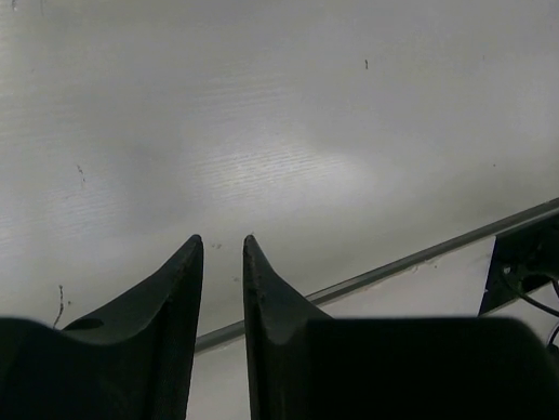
Input: I need the distance from the fingertips to the metal strip near [400, 263]. Roughly is fine. Tell me briefly.
Output: approx 348mm
